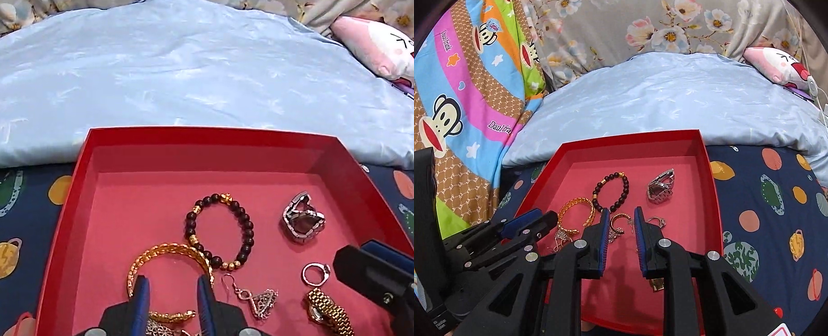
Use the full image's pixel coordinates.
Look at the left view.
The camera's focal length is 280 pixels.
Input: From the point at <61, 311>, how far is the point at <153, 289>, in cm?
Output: 6.3 centimeters
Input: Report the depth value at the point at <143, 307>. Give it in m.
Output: 0.087 meters
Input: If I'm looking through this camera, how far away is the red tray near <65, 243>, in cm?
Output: 14.5 centimeters
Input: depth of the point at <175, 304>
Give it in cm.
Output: 16.1 centimeters
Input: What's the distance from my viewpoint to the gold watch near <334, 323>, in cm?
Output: 15.1 centimeters
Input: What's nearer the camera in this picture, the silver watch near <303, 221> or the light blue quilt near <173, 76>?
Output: The silver watch
